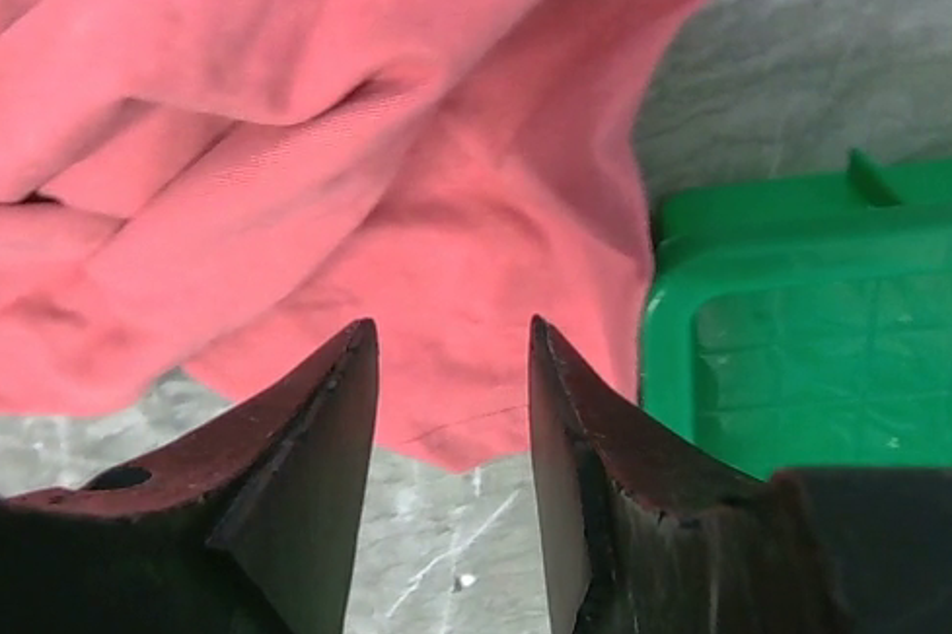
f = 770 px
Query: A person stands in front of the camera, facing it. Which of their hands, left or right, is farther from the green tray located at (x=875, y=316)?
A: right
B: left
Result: A
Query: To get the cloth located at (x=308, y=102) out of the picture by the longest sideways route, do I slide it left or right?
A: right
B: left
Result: A
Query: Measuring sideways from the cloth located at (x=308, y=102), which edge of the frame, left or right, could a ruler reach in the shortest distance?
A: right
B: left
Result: B
